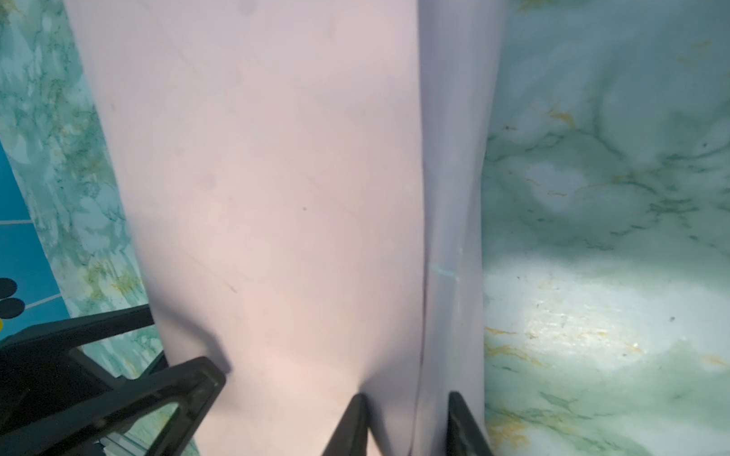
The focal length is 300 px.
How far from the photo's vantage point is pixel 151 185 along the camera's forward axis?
0.372 ft

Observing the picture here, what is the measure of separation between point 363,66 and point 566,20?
8.4 centimetres

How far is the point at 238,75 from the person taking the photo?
0.277 feet

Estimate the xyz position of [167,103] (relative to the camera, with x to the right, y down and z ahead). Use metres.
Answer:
(-0.058, -0.034, 0.100)

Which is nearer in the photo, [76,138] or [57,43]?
[57,43]

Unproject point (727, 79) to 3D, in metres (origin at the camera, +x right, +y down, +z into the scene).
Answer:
(0.111, -0.044, 0.079)

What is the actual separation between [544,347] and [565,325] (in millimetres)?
14

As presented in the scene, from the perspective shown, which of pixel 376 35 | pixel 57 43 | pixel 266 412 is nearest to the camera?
pixel 376 35

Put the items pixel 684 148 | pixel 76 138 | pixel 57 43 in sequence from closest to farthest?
pixel 684 148, pixel 57 43, pixel 76 138

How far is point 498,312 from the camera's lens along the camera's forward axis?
136 millimetres

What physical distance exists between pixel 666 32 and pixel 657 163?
3.9cm

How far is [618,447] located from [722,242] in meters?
0.09

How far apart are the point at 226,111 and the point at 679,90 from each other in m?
0.14

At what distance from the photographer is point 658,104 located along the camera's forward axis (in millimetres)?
89

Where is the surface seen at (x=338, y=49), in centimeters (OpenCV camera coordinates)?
(-0.5, -3.8, 7.1)

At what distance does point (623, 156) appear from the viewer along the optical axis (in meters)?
0.10

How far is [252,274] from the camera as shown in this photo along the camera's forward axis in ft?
0.33

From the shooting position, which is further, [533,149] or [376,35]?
[533,149]

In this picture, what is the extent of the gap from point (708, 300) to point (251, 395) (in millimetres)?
173

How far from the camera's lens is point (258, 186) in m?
0.09

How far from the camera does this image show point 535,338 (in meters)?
0.13

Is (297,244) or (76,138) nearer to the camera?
(297,244)

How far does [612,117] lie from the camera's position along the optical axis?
0.319 ft
